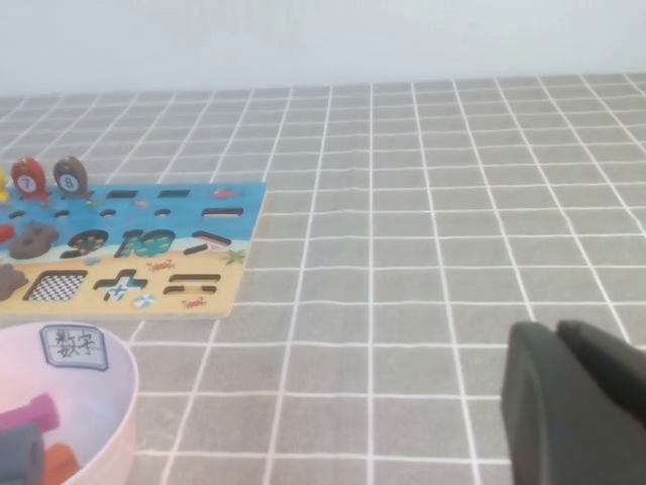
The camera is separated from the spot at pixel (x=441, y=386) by 32 centimeters.
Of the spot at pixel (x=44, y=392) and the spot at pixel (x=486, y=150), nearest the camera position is the spot at pixel (x=44, y=392).
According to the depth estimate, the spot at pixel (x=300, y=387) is 33 centimeters from the camera.
